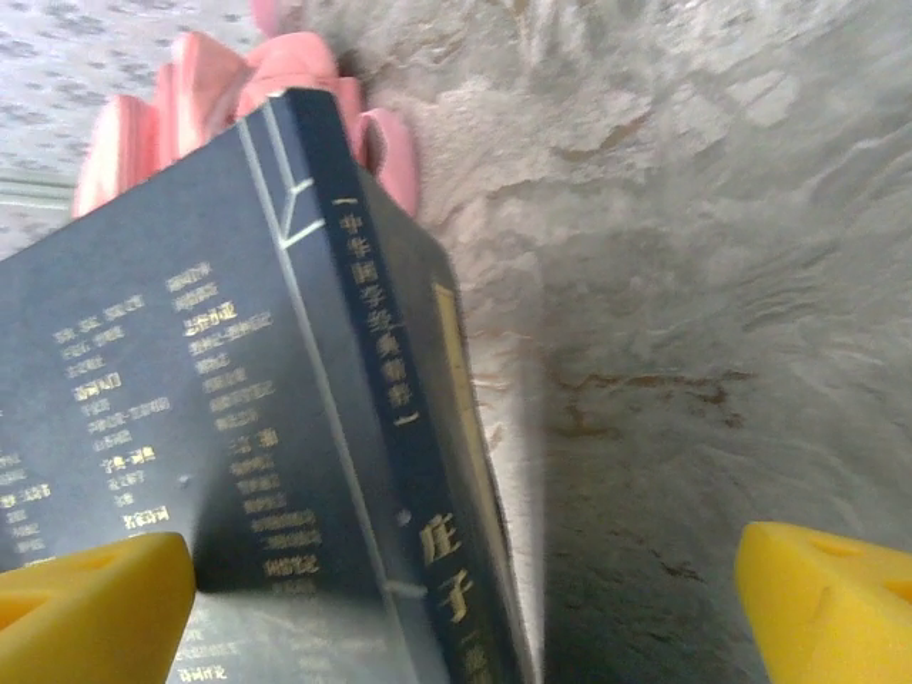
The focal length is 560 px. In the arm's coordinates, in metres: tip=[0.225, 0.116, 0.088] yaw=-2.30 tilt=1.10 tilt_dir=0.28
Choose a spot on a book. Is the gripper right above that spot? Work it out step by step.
Book: at (235, 366)
Spot straight below the gripper: (464, 553)
Gap right in the picture: about -0.010 m
Gap up in the picture: about 0.032 m
Picture right, in the arm's axes = (cos(yaw), sin(yaw)) = (cos(-2.30), sin(-2.30)) = (-0.666, -0.746)
Picture up, in the arm's axes = (-sin(yaw), cos(yaw)) = (0.746, -0.666)
Move = gap right * picture right + gap up * picture up = -0.010 * (-0.666, -0.746) + 0.032 * (0.746, -0.666) = (0.031, -0.014) m
Target = tip + move = (0.225, 0.116) + (0.031, -0.014) = (0.256, 0.102) m
Distance to move = sqrt(0.031^2 + (-0.014)^2) = 0.034 m
Lined up (within 0.02 m)? 0.034 >= 0.02, so no
